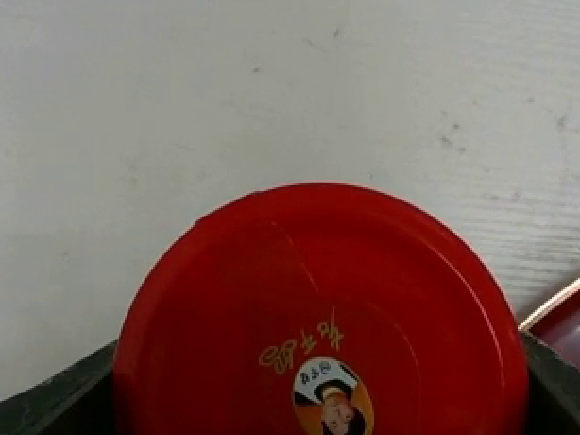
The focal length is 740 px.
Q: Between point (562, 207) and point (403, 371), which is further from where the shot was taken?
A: Point (562, 207)
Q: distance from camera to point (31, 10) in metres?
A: 0.303 m
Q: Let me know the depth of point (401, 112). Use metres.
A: 0.280 m
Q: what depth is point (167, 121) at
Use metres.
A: 0.289 m
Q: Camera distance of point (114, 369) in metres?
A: 0.120 m
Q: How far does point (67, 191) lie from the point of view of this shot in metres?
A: 0.288 m
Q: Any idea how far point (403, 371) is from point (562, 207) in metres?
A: 0.179 m
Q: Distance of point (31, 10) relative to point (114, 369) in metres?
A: 0.223 m
